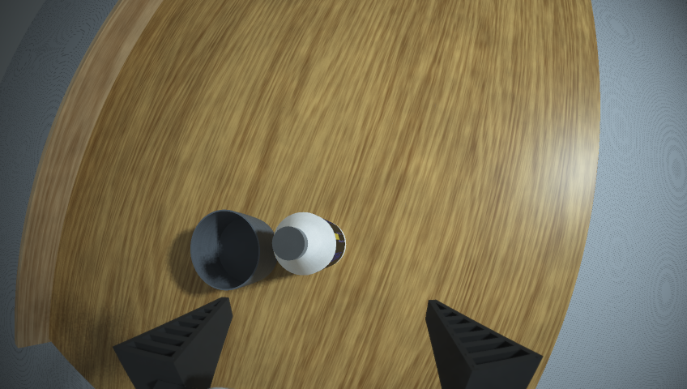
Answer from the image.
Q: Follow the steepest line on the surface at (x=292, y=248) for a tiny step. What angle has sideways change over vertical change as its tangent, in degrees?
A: 90
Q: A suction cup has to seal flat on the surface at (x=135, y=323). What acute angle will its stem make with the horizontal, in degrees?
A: 90
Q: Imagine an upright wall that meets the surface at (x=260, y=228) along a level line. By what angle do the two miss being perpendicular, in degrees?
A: 89
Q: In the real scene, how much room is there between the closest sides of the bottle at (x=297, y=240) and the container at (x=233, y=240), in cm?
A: 3.1
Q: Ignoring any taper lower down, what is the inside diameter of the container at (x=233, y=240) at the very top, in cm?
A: 10.0
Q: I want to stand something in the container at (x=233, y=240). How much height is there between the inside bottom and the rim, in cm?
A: 7.2
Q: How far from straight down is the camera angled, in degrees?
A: 11
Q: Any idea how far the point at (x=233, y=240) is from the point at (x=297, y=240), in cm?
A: 22.0
